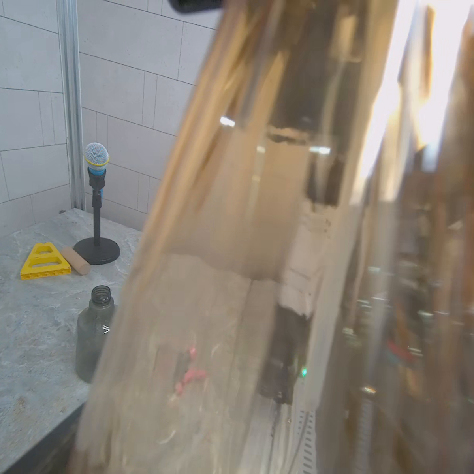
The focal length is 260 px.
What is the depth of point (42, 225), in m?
0.761
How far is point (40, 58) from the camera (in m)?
0.669
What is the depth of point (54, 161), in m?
0.796
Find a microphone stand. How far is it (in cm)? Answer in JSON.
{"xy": [96, 249], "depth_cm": 71.8}
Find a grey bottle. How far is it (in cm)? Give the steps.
Position in the image: (94, 321)
Edge pixels: (76, 372), (107, 287)
Apparent size = sqrt((107 - 76)^2 + (372 - 287)^2) = 90 px
True size: about 14.7 cm
Depth = focal length * true size / apparent size = 260 * 14.7 / 90 = 42.5 cm
